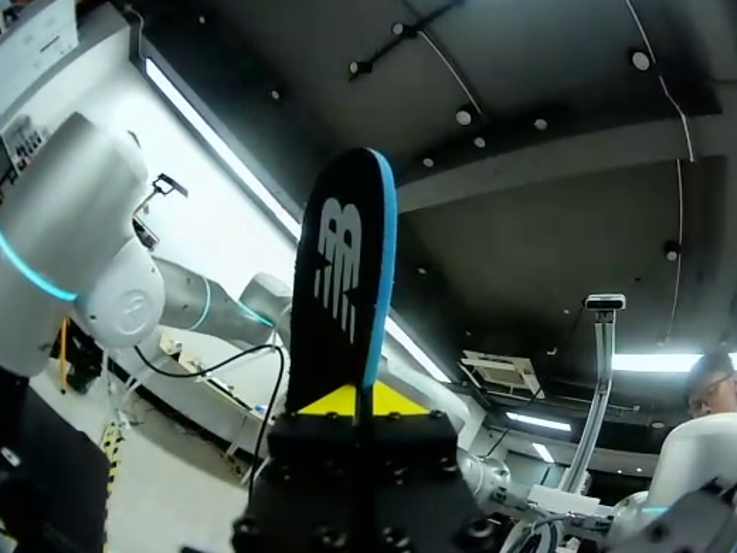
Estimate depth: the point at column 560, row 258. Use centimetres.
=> about 252.5 centimetres
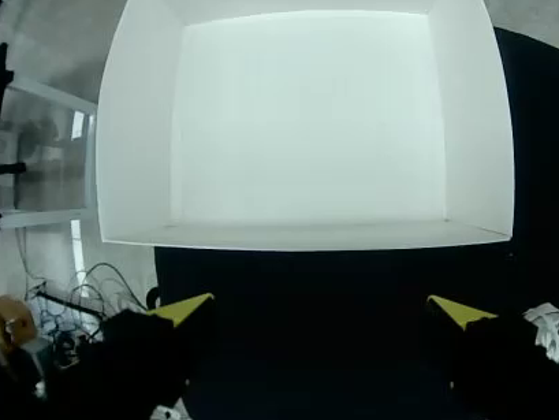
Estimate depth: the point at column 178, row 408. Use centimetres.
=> about 126.0 centimetres
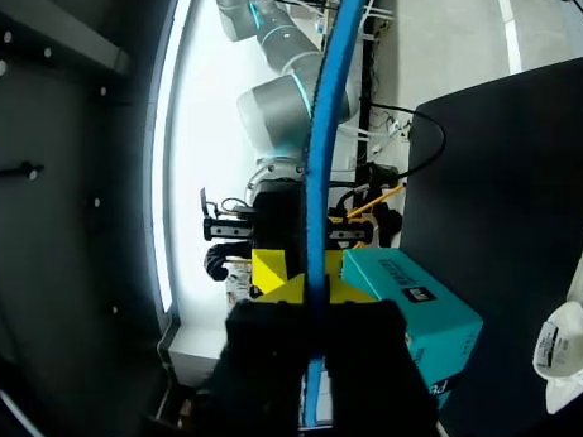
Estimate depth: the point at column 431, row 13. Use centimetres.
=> about 143.3 centimetres
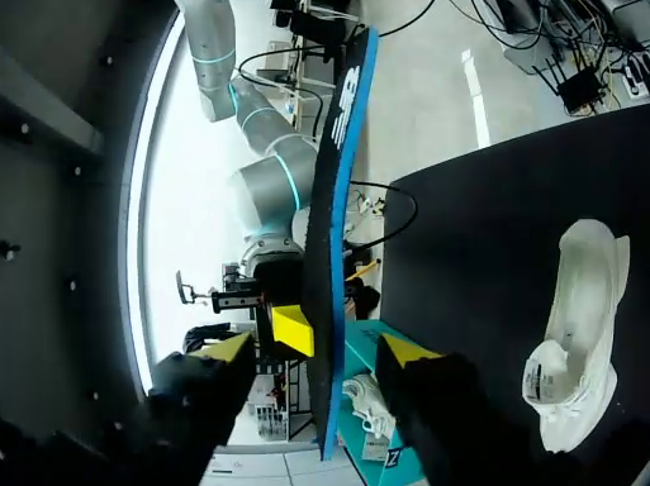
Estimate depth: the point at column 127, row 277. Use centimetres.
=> about 236.0 centimetres
